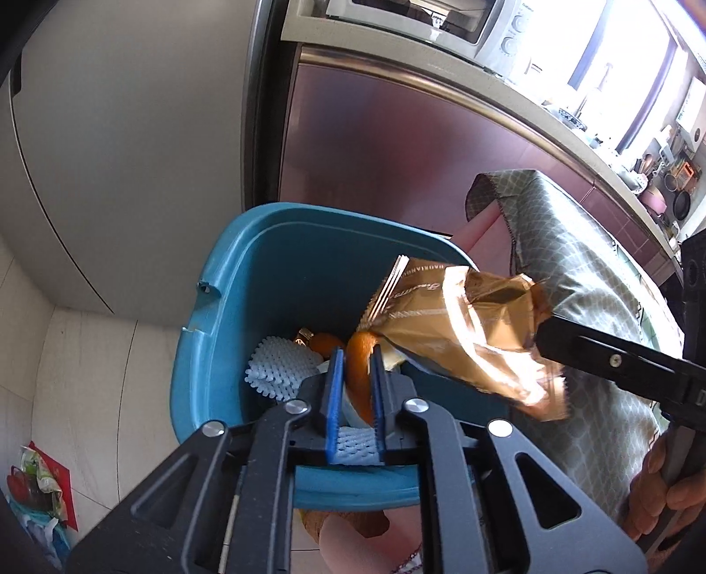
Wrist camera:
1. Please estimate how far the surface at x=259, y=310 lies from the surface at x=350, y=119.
around 12.8 in
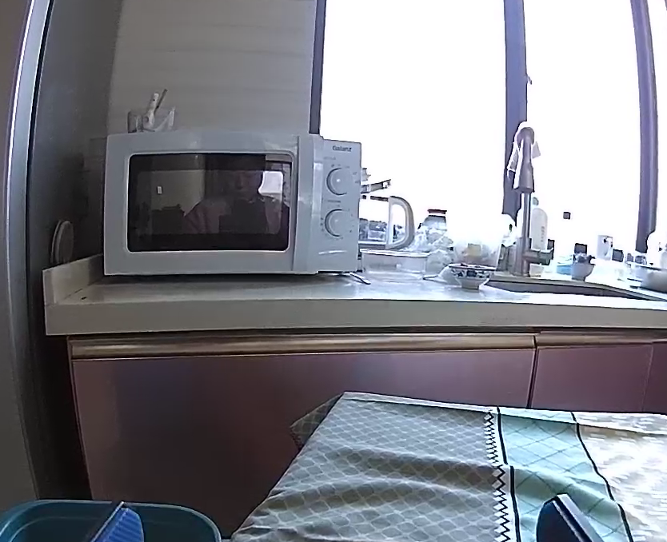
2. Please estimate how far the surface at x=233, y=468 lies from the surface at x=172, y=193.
around 18.1 in
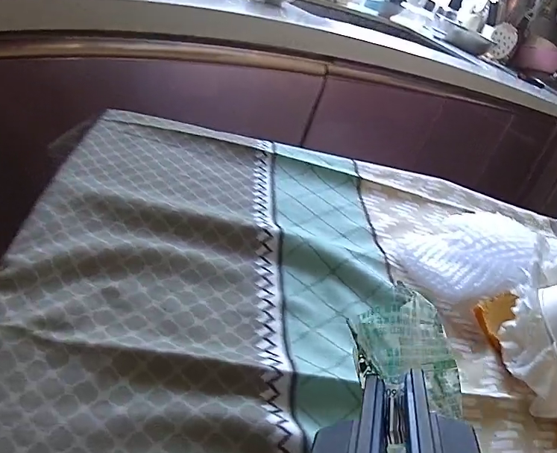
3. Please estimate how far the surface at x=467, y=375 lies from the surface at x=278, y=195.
around 7.9 in
